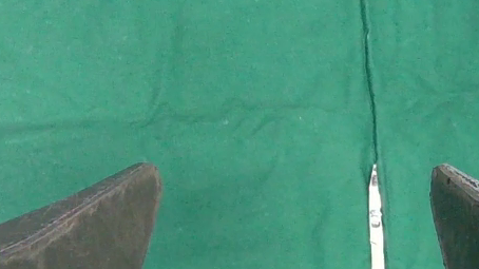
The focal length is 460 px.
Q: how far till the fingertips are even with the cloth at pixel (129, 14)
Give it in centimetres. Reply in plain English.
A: Along where the gripper points, the separation between its tips and the cloth at pixel (129, 14) is 16 cm.
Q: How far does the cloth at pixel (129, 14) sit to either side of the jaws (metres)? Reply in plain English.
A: Measured left/right from the fingertips, the cloth at pixel (129, 14) sits 0.11 m to the left.
